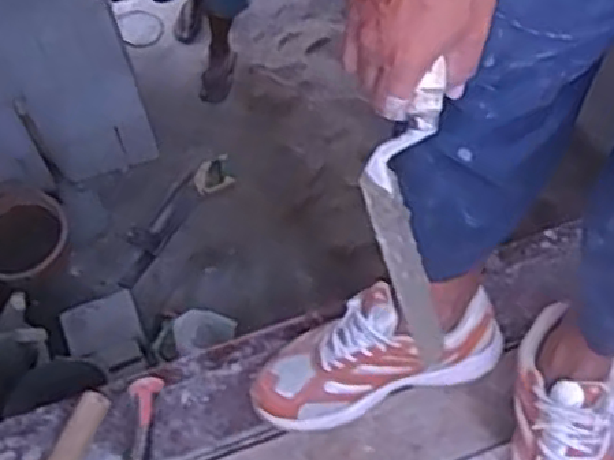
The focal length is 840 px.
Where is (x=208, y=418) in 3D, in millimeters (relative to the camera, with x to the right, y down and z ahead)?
(-113, 215, 969)

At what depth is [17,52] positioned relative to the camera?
2178 mm

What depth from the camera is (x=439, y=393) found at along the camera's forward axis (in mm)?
959

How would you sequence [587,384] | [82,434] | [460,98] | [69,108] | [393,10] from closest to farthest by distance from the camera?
[393,10] → [460,98] → [587,384] → [82,434] → [69,108]

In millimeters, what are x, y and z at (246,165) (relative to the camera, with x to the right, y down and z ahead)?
(-184, -197, 2531)

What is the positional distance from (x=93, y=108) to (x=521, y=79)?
79.47 inches

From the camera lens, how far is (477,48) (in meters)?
0.553

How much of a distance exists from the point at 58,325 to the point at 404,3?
1.873 meters

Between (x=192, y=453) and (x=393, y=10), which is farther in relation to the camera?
(x=192, y=453)

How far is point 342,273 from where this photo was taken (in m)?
2.283

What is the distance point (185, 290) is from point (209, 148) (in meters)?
0.489

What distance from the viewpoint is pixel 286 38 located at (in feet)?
9.045

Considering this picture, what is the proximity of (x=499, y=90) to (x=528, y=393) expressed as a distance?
38.3cm

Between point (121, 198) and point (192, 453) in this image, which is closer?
point (192, 453)

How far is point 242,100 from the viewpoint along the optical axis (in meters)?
2.665

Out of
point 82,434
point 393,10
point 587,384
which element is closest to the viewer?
point 393,10

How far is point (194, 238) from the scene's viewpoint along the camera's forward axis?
2438 mm

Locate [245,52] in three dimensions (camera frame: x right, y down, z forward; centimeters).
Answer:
(-20.7, -59.5, 277.1)

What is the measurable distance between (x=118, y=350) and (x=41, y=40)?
840 millimetres

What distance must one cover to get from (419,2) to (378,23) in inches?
1.19

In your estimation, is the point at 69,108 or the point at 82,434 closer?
the point at 82,434

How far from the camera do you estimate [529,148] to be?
0.670 metres

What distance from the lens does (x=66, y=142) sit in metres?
2.402
